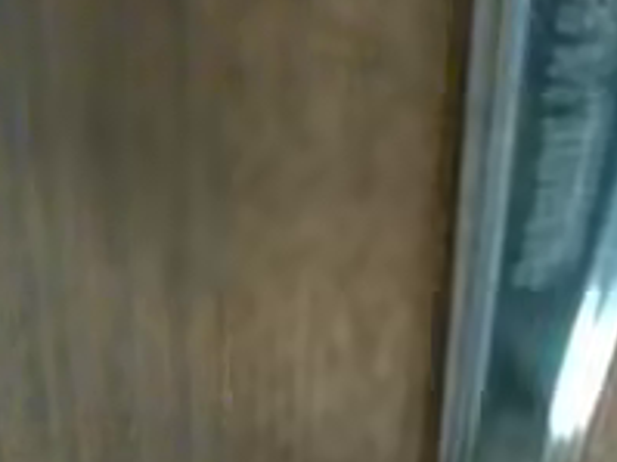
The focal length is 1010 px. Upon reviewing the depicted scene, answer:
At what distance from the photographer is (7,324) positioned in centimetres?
9.7

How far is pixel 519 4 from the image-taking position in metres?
0.067

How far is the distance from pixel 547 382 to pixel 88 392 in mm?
44

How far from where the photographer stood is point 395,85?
0.074m

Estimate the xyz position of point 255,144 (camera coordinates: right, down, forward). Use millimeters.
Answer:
(-4, -7, 79)

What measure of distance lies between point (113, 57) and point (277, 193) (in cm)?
1.6

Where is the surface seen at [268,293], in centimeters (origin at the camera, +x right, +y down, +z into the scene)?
(-0.3, 0.5, 8.5)

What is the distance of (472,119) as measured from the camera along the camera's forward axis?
0.237 ft

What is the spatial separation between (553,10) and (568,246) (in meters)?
0.018

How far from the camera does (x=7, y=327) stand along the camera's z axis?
9.7cm

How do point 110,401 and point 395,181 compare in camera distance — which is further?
point 110,401

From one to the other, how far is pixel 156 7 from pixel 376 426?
0.040 m

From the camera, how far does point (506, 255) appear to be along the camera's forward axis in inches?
3.01

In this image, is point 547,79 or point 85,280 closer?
point 547,79

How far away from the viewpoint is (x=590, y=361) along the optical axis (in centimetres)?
7.9

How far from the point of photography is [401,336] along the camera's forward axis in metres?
0.084

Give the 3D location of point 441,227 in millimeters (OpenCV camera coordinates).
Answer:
(11, 0, 78)

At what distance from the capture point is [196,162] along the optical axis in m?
0.082
